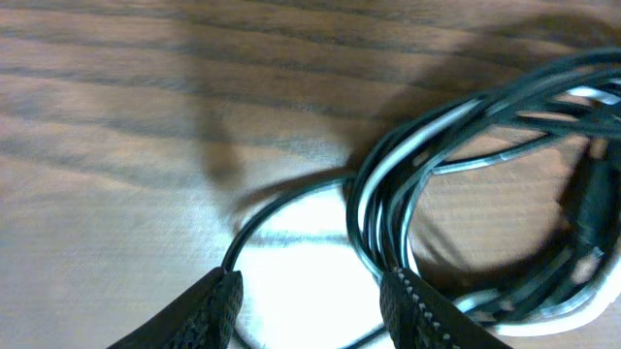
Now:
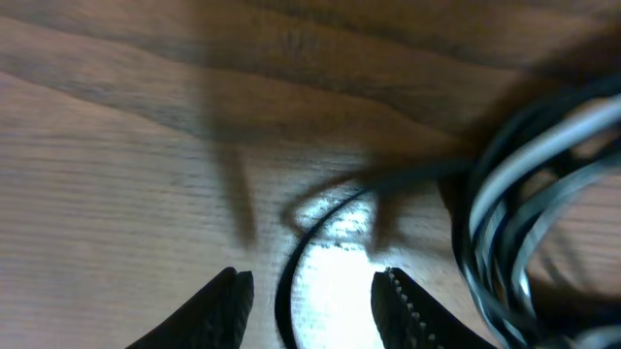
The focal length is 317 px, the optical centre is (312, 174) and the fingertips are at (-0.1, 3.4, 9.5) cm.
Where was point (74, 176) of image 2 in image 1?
[52, 229]
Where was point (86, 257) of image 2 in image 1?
[62, 297]
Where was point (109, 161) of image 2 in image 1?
[81, 214]
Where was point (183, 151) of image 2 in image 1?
[141, 200]
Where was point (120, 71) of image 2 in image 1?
[90, 144]
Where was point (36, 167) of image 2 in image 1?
[19, 226]
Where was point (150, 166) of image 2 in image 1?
[115, 214]
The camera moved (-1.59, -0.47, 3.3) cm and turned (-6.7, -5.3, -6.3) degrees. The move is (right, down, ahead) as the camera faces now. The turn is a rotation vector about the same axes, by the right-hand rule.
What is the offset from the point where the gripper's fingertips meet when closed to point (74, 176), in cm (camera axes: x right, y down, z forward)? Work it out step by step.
Same point in image 1: (52, 229)
Lens distortion: small
With the camera's turn undone = (52, 229) rotated by (6.7, 5.3, 6.3) degrees = (97, 164)
Shift in x = 97 - 74 = 23 px
Pixels from centre = 97 - 312 = -215 px
Depth = (focal length * move right - pixels from centre * move ahead) / shift = (317 * (-1.59) - (-215) * 3.3) / 23 = (-504.03 - (-709.5)) / 23 = 205.47 / 23 = 8.9 cm
Right of the camera ≈ -6.9 cm
Down from the camera ≈ 0.1 cm
Offset = (right, down, depth) - fingertips = (-6.9, 0.1, 8.9) - (-0.1, 3.4, 9.5) = (-6.8, -3.3, -0.6) cm
If I closed now, would that point be between the fingertips? no
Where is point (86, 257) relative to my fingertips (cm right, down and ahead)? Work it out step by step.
Same point in image 1: (62, 297)
Lens distortion: small
With the camera's turn undone = (62, 297) rotated by (6.7, 5.3, 6.3) degrees = (104, 226)
Shift in y = 226 - 257 = -31 px
Pixels from centre = 226 - 174 = 52 px
Depth = (focal length * move down - pixels from centre * move ahead) / shift = (317 * (-0.47) - 52 * 3.3) / (-31) = (-148.99 - 171.6) / (-31) = -320.59 / (-31) = 10.3 cm
Right of the camera = (x - centre x) * depth / focal length = (86 - 312) * 10.3 / 317 = -7.3 cm
Down from the camera = (y - centre y) * depth / focal length = (257 - 174) * 10.3 / 317 = 2.7 cm
Offset = (right, down, depth) - fingertips = (-7.3, 2.7, 10.3) - (-0.1, 3.4, 9.5) = (-7.2, -0.7, 0.8) cm
If I closed now, would that point be between the fingertips? no
